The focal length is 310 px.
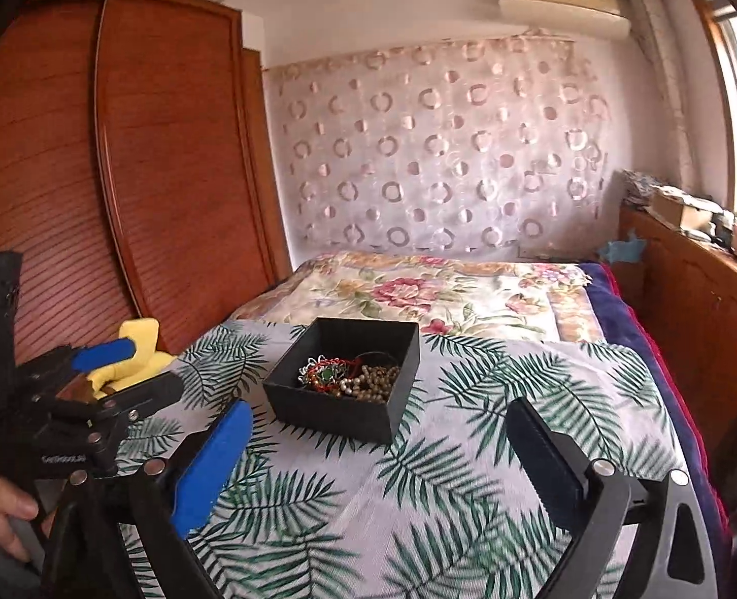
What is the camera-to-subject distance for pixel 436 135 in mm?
1795

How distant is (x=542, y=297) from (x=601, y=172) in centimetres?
127.3

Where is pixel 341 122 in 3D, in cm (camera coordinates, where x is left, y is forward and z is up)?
(19.4, 192.7, 123.5)

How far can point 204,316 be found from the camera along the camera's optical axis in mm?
1082

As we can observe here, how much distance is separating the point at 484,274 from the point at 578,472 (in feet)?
4.28

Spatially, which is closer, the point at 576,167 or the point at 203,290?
the point at 203,290

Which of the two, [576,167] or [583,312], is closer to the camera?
[583,312]

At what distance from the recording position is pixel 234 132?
3.711ft

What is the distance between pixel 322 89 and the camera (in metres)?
1.84

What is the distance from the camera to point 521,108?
1.52m

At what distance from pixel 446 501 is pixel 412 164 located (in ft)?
6.70

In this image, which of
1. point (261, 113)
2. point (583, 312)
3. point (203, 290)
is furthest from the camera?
point (261, 113)

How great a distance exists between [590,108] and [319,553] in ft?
7.62

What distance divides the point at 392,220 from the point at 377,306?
1200 millimetres

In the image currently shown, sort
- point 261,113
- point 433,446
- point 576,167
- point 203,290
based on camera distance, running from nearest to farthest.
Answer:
point 433,446 < point 203,290 < point 576,167 < point 261,113

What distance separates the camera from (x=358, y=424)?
261 mm

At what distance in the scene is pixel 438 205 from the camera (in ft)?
6.58

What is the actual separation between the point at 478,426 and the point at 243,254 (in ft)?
4.13

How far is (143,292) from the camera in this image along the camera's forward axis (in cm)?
81.2

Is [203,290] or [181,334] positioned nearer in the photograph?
[181,334]

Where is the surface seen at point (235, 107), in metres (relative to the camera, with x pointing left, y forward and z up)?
(0.589, 1.100, 0.850)

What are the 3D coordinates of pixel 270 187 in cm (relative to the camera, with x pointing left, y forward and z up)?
(74.4, 217.9, 85.3)

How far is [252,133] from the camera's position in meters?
1.22
